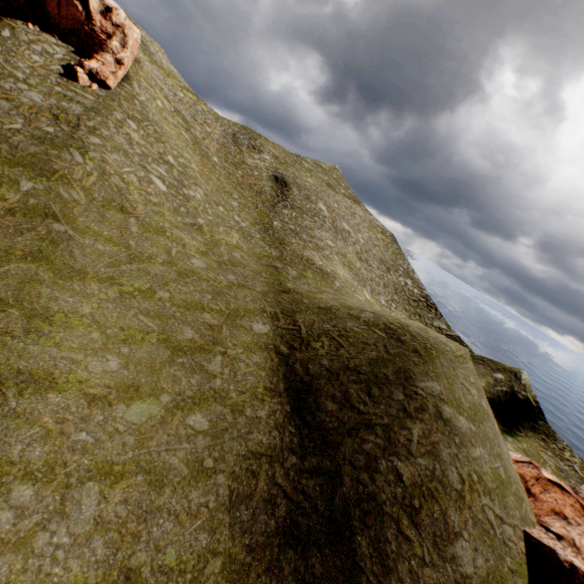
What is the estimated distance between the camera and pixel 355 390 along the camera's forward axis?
1683 centimetres

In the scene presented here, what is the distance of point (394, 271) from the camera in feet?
159

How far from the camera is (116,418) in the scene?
42.8ft

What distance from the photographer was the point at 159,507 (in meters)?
12.0

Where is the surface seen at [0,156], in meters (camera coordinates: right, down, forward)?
(-16.57, -7.75, 17.81)

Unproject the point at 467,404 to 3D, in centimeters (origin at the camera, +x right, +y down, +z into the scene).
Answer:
(1006, 638, 1836)

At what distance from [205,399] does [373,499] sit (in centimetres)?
863

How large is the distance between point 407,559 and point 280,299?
15731 mm

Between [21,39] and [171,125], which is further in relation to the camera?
[171,125]

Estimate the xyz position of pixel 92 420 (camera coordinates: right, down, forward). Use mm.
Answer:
(-7804, 5028, 12509)

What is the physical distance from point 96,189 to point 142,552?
19.5 m

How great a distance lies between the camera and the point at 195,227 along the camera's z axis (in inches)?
1020

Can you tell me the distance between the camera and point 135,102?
96.3 ft

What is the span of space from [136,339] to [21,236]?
770cm

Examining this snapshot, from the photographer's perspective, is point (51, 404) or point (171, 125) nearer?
point (51, 404)

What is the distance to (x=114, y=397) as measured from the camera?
44.2 ft

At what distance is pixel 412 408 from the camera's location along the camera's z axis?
16.5m

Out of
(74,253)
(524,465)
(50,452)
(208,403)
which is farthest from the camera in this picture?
(524,465)

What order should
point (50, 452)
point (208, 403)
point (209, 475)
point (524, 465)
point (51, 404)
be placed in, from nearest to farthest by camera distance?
point (50, 452) < point (51, 404) < point (209, 475) < point (208, 403) < point (524, 465)

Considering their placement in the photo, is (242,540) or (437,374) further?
(437,374)

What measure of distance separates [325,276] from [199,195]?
549 inches

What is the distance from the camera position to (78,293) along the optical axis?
1554 centimetres

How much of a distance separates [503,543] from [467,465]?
3.65 meters
